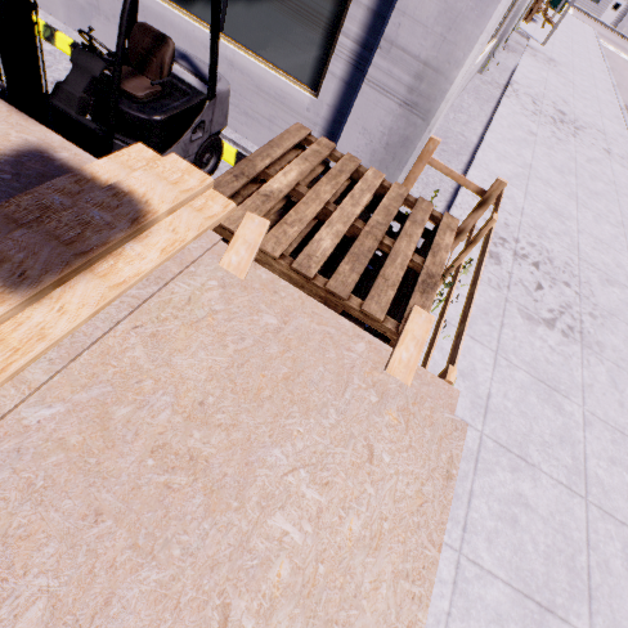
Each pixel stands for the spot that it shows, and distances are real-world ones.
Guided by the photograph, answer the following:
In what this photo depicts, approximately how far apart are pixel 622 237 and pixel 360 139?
7177mm

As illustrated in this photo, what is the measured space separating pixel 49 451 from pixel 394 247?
2885 millimetres

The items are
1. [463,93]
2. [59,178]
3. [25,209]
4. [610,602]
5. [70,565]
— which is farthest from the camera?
[463,93]

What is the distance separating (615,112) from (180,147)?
67.3 feet

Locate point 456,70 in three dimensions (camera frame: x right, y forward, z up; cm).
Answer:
(149, 436, 253)

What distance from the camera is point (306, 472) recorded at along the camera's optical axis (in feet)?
4.98

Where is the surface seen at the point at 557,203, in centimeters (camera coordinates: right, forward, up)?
(520, 876, 233)

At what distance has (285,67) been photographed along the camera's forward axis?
544 cm

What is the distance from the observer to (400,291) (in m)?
3.85

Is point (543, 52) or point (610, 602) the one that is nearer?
point (610, 602)

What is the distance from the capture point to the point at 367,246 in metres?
3.40

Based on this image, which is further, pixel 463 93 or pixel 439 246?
pixel 463 93

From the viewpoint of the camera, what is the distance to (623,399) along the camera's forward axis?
532 cm

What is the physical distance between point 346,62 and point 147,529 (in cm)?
527

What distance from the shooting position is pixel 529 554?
11.4 ft

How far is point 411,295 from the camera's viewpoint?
3265 mm

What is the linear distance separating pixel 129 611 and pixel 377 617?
758 mm

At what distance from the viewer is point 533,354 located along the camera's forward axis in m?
5.24

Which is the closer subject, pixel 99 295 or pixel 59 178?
pixel 99 295

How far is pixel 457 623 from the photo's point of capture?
115 inches

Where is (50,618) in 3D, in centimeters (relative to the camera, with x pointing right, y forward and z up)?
(-68, 105, -79)

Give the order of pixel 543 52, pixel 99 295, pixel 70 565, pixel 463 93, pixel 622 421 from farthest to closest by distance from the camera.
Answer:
pixel 543 52 > pixel 463 93 > pixel 622 421 > pixel 99 295 > pixel 70 565

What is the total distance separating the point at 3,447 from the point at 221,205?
60.6 inches
